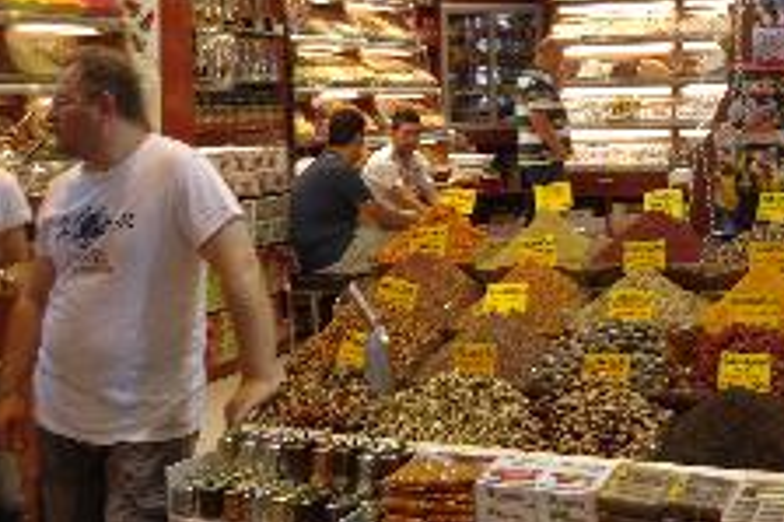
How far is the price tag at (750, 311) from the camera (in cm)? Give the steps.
Edges: (727, 308), (782, 316)
Physical span ≈ 13.3 cm
Apparent span = √((782 − 727)² + (316 − 308)²) = 56 px
Focal length ≈ 1480 px
Distance from the camera = focal length × physical span ÷ apparent span = 1480 × 13.3 ÷ 56 = 351.5 cm
